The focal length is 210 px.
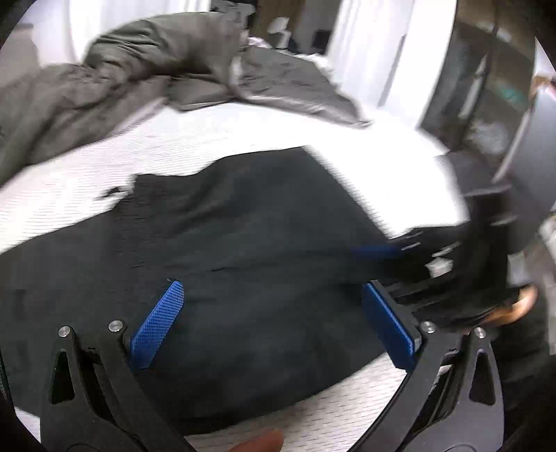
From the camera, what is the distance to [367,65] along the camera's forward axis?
166.4cm

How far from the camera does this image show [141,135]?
0.392m

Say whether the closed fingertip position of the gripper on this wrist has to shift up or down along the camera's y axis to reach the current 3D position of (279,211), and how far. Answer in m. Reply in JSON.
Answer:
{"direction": "up", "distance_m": 0.046}

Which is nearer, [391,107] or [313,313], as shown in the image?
[313,313]

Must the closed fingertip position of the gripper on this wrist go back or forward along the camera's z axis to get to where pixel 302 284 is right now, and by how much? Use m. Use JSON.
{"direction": "forward", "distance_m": 0.049}

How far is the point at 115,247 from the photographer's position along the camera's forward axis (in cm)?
17.0

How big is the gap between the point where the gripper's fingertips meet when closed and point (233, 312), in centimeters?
5.4

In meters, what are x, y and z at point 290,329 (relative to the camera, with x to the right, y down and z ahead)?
(0.014, 0.083, 0.152)

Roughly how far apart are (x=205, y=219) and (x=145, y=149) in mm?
264

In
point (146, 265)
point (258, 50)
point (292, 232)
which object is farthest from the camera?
point (258, 50)

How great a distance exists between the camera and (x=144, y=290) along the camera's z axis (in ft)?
0.499

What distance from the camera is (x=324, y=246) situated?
0.210m

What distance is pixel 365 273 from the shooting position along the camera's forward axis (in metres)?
0.191

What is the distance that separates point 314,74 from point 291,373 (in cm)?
110.1

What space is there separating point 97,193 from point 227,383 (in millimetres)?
313

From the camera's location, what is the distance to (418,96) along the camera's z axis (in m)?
1.450

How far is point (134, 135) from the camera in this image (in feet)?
1.283

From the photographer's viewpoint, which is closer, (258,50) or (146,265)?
(146,265)

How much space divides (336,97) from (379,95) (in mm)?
1615

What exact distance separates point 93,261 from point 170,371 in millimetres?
133

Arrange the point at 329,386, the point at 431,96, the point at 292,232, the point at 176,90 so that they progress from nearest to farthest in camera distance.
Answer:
the point at 329,386
the point at 292,232
the point at 176,90
the point at 431,96

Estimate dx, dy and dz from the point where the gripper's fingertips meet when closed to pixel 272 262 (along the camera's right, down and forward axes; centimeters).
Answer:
(0.0, 0.1, 6.0)

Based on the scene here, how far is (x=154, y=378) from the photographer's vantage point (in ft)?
0.346

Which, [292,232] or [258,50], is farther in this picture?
[258,50]

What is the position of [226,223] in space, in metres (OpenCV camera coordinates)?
(-0.046, 0.002, 0.211)

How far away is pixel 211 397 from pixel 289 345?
71 millimetres

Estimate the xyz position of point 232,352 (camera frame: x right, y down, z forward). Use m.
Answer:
(-0.030, 0.095, 0.135)
